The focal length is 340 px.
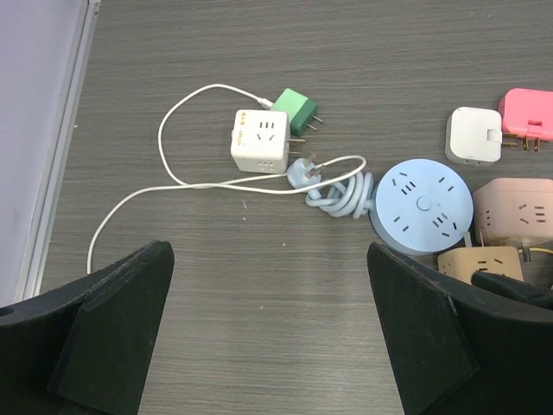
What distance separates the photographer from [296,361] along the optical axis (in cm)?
35.1

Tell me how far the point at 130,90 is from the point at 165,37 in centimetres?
9.3

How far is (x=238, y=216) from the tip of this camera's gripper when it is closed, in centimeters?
25.2

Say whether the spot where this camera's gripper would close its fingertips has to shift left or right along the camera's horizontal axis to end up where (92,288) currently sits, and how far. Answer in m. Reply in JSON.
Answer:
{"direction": "left", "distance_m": 0.047}

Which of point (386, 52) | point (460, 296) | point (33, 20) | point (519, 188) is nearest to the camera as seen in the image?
point (460, 296)

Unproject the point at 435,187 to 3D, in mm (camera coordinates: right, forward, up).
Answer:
(166, 353, 23)

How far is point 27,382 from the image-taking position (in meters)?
0.064

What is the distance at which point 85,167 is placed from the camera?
43.5 centimetres

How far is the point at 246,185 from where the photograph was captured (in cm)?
40.5

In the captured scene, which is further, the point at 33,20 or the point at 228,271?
the point at 33,20

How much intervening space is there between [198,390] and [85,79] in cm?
43.2

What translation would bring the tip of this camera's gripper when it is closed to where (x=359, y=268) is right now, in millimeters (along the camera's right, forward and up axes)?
(93, 219, -46)

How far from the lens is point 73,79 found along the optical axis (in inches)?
19.20

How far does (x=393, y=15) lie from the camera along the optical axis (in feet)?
1.471

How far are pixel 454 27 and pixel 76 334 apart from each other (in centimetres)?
52.3

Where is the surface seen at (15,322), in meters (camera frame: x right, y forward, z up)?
(-0.050, 0.063, -0.021)

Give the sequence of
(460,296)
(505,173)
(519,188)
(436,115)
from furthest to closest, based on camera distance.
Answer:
(436,115) → (505,173) → (519,188) → (460,296)

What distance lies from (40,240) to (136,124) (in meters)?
0.190

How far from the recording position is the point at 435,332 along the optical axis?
0.088 meters

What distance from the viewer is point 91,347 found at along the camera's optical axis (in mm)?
84

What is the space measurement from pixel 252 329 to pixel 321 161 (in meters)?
0.207

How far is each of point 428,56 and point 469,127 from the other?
114 millimetres

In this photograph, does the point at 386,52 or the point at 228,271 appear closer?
the point at 228,271

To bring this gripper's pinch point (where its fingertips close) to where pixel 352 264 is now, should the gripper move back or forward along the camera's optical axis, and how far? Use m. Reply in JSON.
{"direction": "forward", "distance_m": 0.221}

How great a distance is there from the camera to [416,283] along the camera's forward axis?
0.099 meters

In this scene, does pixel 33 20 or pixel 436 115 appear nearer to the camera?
pixel 436 115

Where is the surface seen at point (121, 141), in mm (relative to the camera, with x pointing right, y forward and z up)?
(-203, 440, 89)
